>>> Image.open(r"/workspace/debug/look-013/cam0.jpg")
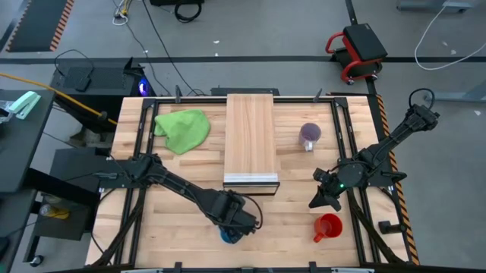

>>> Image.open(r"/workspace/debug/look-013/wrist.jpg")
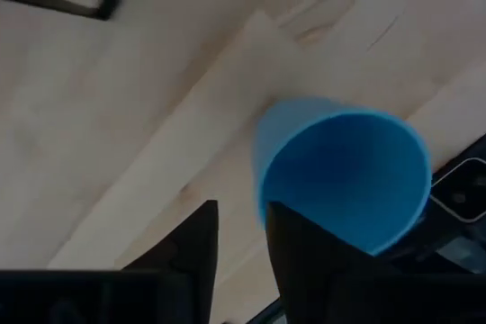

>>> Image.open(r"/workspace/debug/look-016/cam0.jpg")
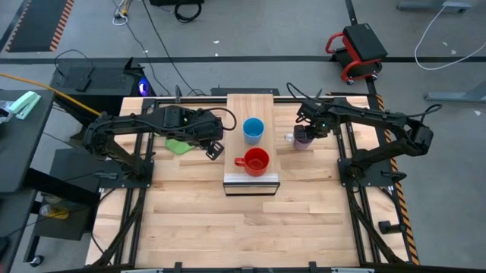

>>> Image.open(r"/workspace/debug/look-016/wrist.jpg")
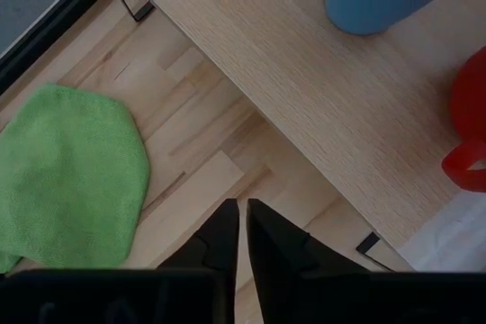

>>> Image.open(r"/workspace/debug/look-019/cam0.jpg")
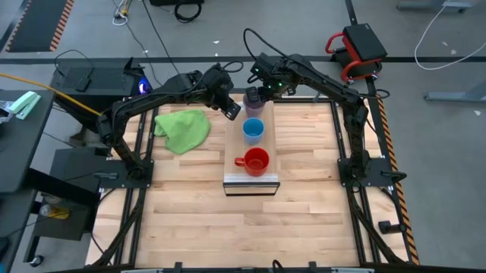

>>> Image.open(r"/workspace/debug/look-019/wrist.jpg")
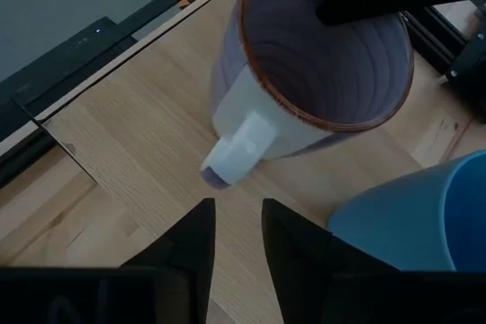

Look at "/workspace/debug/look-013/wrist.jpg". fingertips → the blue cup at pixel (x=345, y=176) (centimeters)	10.5
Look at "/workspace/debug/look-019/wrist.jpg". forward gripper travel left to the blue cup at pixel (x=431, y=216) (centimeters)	0.8
